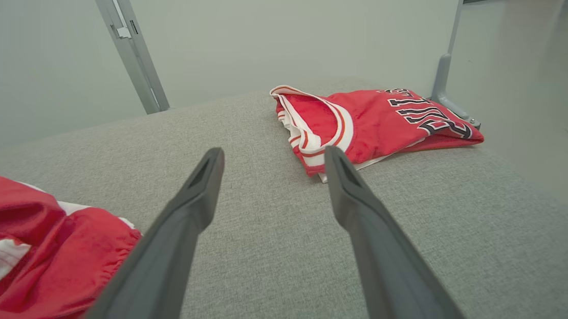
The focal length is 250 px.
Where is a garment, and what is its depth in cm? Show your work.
Location: (377, 122)
Edges: (290, 133), (483, 139)
Span in pixels = √((483 − 290)² + (139 − 133)²) = 193 px
True span ≈ 21.8 cm
Distance = focal length × true span / span in pixels = 250 × 21.8 / 193 = 28.2 cm
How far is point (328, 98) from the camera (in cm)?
34.8
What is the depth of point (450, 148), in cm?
28.1
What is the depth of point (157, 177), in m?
0.288
